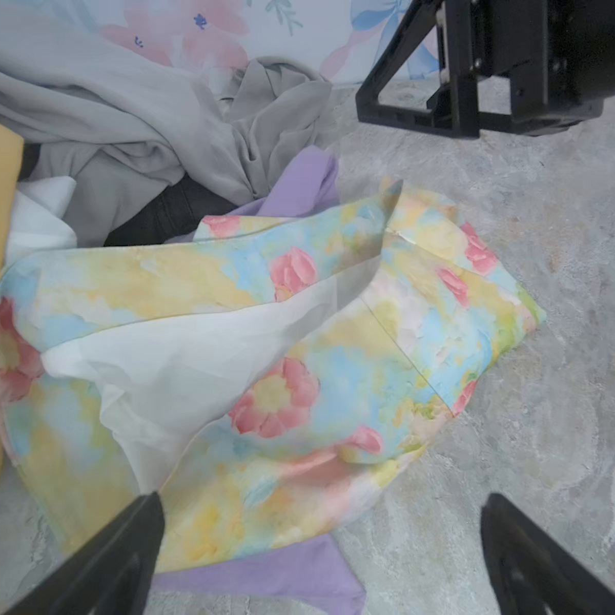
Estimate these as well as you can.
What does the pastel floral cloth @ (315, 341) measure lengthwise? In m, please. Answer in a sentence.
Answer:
Lengthwise, the pastel floral cloth @ (315, 341) comes in at around 0.323 m.
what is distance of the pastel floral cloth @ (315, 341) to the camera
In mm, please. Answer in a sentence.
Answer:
The distance from the camera to the pastel floral cloth @ (315, 341) is 195 mm.
